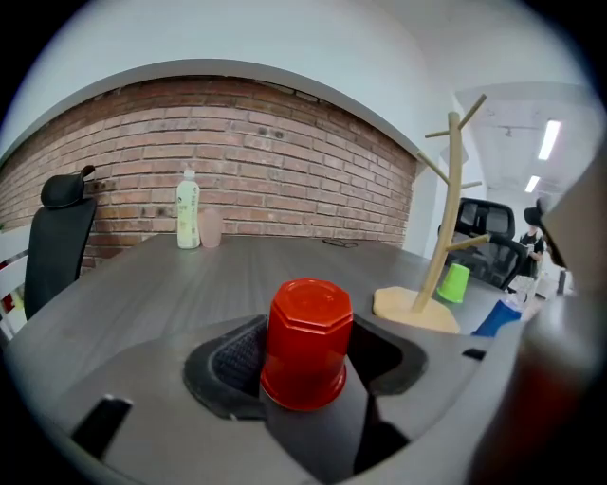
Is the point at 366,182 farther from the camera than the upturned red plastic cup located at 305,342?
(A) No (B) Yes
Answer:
(B)
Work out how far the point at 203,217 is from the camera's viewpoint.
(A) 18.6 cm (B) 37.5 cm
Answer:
(B)
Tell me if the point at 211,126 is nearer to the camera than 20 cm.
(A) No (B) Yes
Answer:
(A)
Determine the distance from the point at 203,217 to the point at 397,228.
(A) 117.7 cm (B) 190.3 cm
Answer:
(A)
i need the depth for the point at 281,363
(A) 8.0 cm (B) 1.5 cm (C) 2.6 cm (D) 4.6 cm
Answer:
(A)
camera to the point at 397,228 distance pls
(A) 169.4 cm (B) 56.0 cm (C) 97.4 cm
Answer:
(C)
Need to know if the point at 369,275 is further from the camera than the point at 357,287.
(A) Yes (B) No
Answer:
(A)
